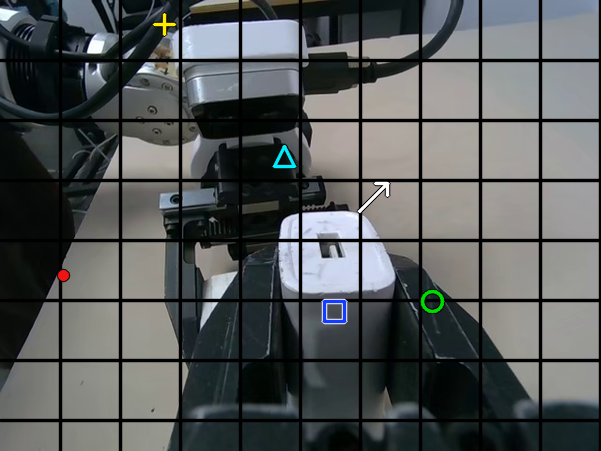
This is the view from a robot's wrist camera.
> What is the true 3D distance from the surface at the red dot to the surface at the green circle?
About 26.5 cm.
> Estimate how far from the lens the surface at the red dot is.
About 25.5 cm.
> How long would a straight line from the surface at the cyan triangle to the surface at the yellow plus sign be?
About 7.6 cm.
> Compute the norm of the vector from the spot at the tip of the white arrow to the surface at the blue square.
About 23.8 cm.
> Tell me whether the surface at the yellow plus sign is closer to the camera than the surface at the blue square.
No.
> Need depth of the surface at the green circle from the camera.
About 6.7 cm.
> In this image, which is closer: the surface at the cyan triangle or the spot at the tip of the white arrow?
The surface at the cyan triangle.
